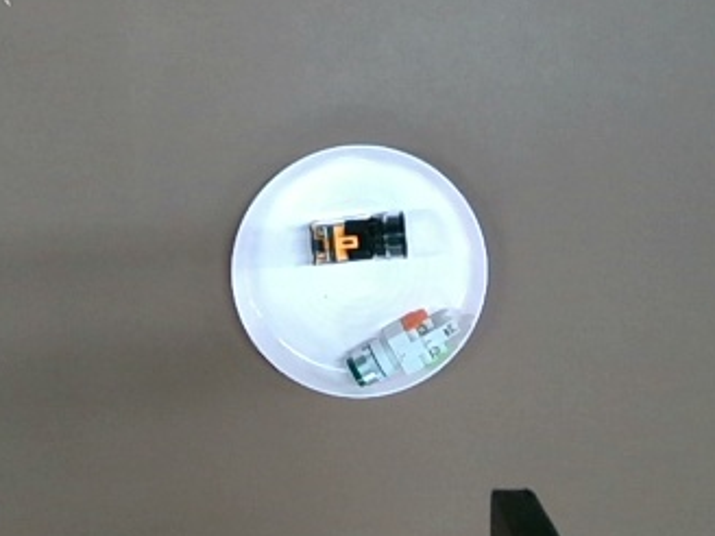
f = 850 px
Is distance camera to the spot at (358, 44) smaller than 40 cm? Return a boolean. false
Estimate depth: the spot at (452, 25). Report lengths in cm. 60.3 cm
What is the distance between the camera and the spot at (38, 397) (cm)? 63.1 cm
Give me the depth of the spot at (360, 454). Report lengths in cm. 65.3 cm
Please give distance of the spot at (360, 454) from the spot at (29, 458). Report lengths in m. 0.253 m
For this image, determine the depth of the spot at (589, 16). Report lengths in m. 0.607 m
